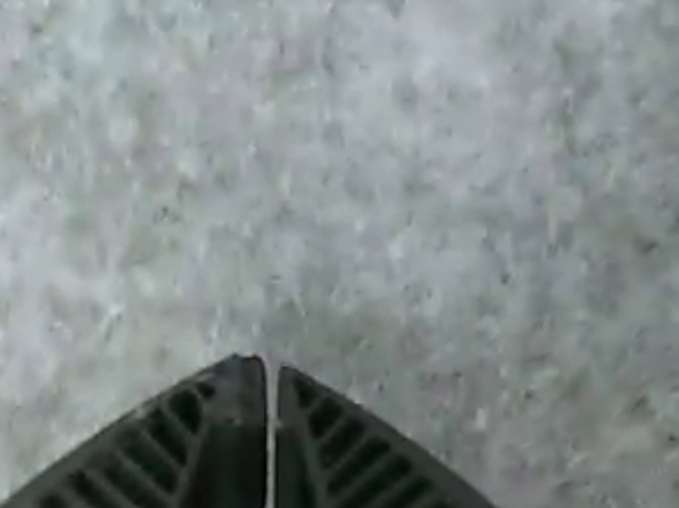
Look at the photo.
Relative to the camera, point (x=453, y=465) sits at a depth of 14 centimeters.
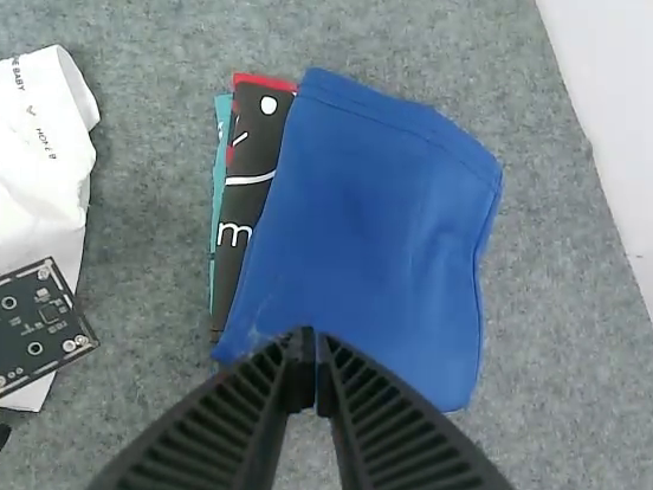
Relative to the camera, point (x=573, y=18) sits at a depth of 45 centimeters.
